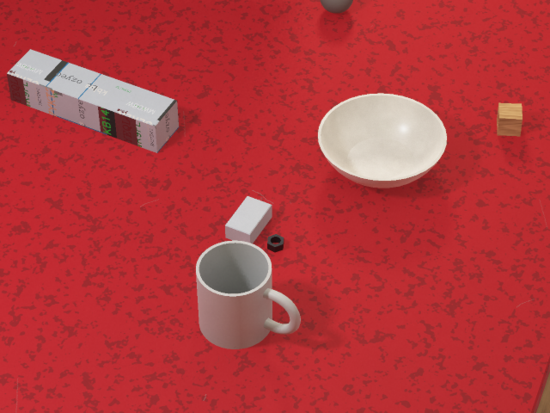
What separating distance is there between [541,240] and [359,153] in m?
0.219

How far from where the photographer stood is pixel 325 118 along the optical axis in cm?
173.5

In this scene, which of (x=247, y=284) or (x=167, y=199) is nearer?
(x=247, y=284)

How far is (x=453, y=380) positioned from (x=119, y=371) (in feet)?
1.028

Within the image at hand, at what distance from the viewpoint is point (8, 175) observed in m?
1.736

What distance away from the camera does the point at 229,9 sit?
76.06 inches

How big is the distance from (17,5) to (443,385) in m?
0.736

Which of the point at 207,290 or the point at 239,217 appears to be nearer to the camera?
the point at 207,290

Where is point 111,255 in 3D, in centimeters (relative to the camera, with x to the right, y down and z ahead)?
(-16.4, 5.0, 165.2)

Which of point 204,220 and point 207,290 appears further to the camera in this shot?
point 204,220

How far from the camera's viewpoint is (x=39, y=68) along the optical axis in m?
1.797

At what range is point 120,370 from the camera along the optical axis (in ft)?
5.077

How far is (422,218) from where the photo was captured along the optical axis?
5.529 feet

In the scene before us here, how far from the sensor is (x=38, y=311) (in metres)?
1.600

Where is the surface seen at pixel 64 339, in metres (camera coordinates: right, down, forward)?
(-0.201, 0.127, 1.575)

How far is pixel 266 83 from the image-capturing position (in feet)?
6.029

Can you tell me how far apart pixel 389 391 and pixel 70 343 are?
0.307 m
